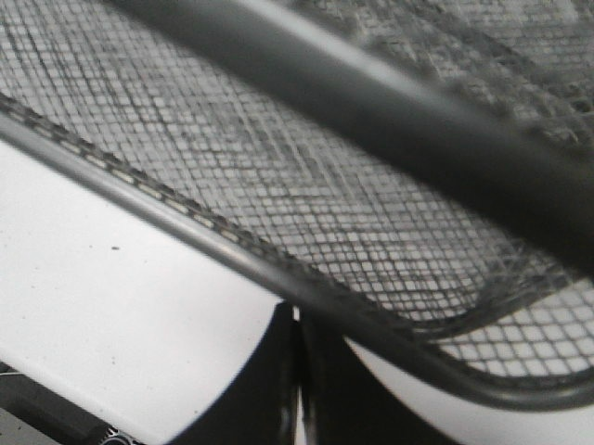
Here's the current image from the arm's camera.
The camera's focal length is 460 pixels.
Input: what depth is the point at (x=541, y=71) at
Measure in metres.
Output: Its depth is about 0.171 metres.
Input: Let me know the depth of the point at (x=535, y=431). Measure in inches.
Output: Roughly 7.5 inches from the viewpoint.
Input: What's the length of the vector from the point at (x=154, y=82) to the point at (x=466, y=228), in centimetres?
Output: The distance is about 14.4 centimetres.
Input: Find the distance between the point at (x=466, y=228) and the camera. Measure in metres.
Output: It's 0.188 metres away.
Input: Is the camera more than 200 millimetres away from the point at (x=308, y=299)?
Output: nope
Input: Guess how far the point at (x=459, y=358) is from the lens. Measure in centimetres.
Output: Estimated at 15.4 centimetres.
